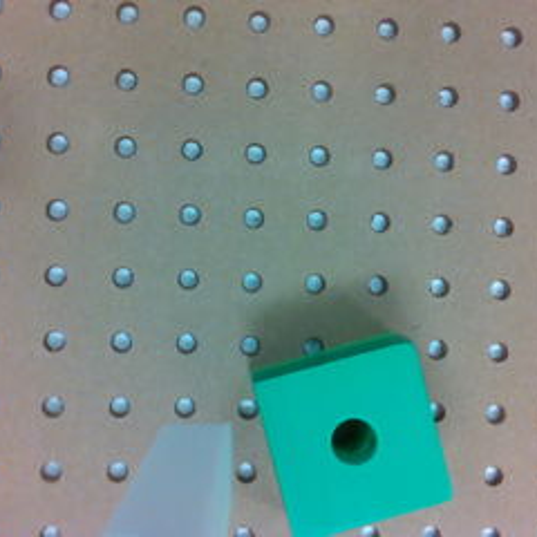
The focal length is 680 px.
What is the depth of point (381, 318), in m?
0.277
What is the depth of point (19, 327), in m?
0.266
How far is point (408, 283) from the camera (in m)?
0.278
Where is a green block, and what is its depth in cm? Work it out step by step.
Location: (352, 435)
Endpoints: (273, 456), (431, 414)
Apparent size = √((431 - 273)² + (456 - 414)²) = 163 px
Real size ≈ 5.9 cm
Distance from the camera = focal length · real size / apparent size = 680 · 5.9 / 163 = 24.6 cm
